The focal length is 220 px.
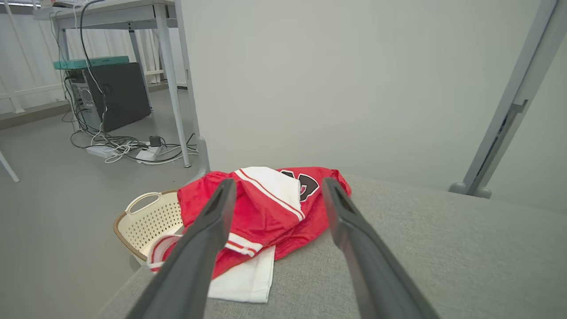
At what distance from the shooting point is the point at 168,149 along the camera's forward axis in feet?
4.695

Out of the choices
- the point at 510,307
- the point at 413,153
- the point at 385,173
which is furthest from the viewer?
the point at 385,173

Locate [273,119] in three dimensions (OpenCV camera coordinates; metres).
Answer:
(-0.038, -0.183, 0.785)

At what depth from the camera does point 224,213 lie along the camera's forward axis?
0.084 m

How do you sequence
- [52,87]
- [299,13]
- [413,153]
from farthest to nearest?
[52,87], [413,153], [299,13]

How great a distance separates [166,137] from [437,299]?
1783 mm

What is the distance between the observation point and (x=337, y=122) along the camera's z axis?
714 mm

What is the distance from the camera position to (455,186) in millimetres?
677

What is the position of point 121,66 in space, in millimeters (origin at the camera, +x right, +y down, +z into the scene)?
(-1241, -794, 1594)

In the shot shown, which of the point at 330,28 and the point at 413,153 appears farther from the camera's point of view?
the point at 413,153

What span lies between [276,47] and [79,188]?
1.152 m

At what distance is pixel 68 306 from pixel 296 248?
28.81 inches

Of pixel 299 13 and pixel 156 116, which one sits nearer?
pixel 299 13

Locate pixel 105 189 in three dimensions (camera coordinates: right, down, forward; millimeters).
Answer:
(-878, 92, 1036)

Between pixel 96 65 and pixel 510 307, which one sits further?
pixel 96 65

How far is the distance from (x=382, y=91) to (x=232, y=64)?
0.494 meters

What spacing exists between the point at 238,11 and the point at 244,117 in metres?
0.333

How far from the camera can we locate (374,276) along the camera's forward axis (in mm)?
60

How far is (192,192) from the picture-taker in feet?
1.119

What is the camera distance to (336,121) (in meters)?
0.712

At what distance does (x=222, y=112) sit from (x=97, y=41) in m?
2.696

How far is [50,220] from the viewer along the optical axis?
2.747 feet

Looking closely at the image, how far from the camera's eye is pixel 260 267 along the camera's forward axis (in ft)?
0.778
